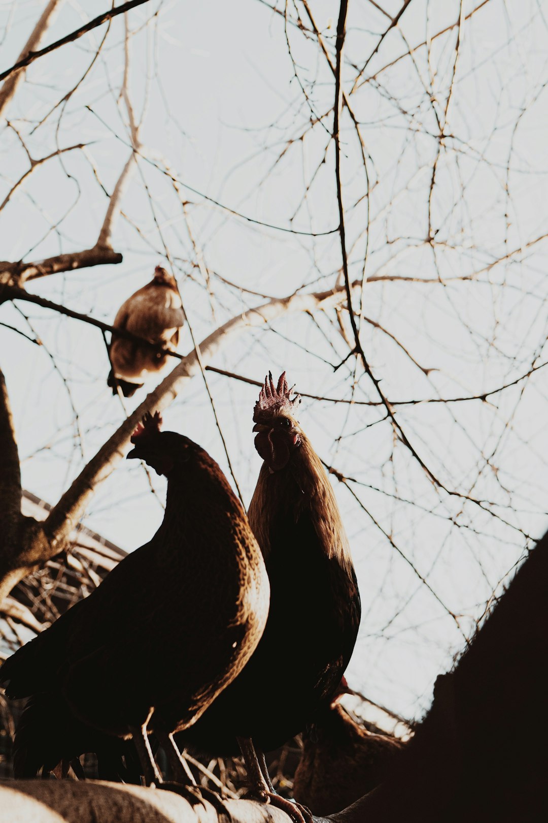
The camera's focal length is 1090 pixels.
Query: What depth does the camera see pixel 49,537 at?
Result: around 2.23m
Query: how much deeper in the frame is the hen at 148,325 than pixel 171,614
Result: around 1.13m
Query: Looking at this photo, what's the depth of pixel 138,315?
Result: around 2.77m
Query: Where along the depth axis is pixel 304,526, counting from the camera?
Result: around 1.93m
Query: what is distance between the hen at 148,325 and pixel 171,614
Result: around 1.25m
